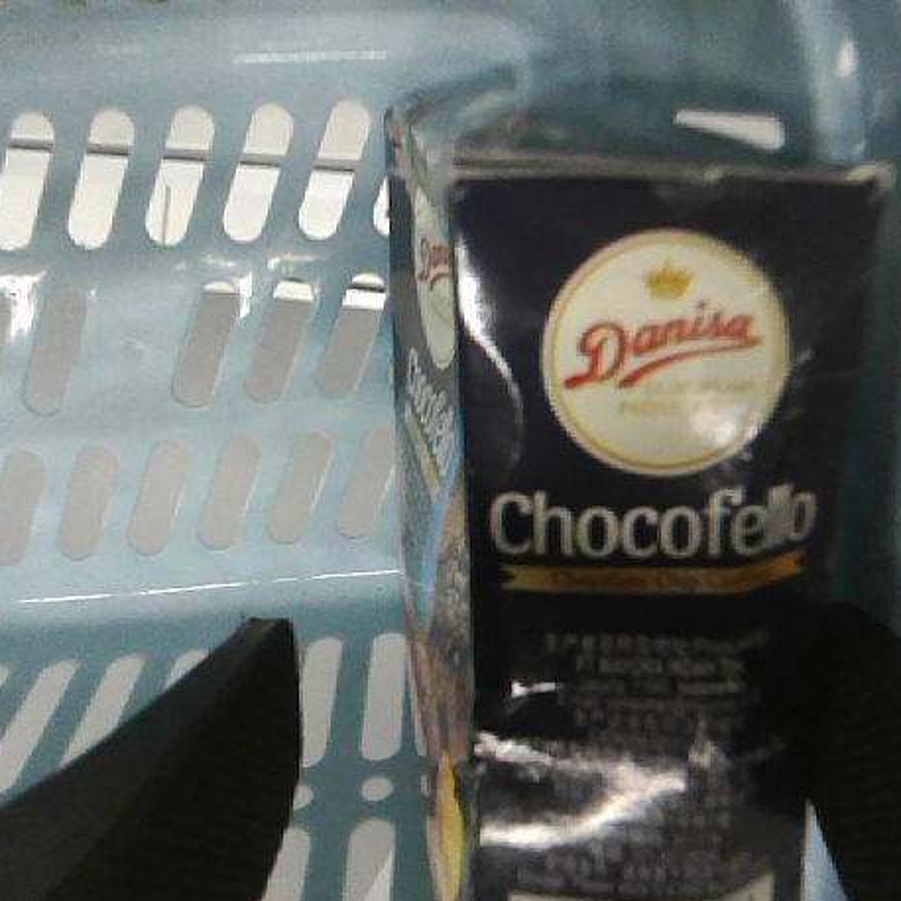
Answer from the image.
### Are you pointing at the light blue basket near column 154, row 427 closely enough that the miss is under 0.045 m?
no

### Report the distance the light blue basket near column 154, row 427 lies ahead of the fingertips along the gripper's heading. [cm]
roughly 13.7 cm

